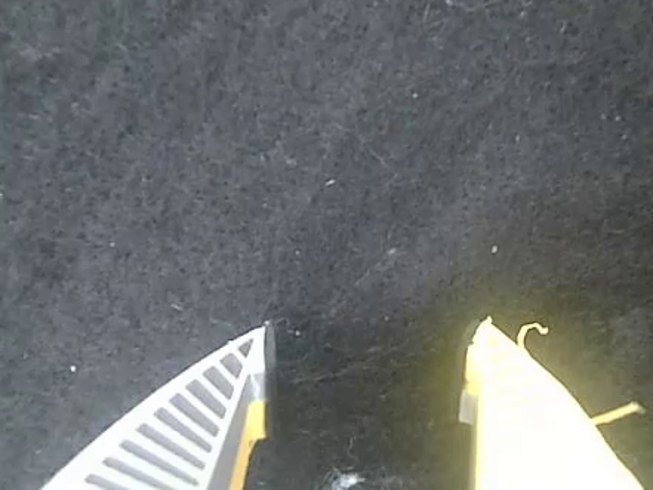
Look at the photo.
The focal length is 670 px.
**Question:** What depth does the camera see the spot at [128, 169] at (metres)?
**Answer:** roughly 0.119 m

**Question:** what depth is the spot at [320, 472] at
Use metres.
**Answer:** roughly 0.129 m

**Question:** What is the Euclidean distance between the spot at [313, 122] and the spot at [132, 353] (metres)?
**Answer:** roughly 0.053 m

